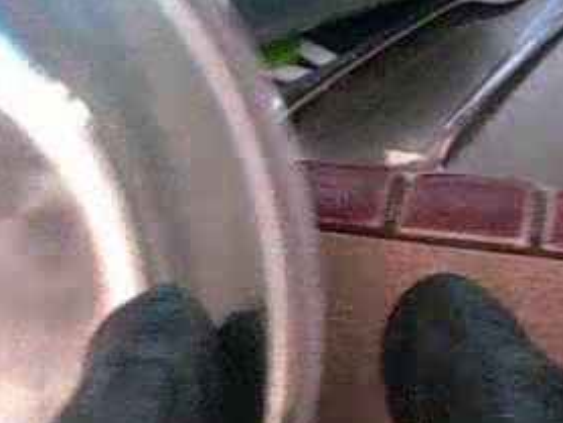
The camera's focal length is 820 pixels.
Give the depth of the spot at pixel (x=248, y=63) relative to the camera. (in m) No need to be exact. I'd estimate 0.11 meters.
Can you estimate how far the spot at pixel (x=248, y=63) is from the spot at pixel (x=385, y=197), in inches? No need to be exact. Roughly 1 inch in a straight line.
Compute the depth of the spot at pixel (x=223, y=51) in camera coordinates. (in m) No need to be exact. Around 0.11 meters.
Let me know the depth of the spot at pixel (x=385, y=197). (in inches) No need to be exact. Roughly 5 inches from the viewpoint.
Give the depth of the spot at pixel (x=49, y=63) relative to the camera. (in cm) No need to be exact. 13 centimeters or so.
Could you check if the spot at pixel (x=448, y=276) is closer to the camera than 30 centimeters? yes
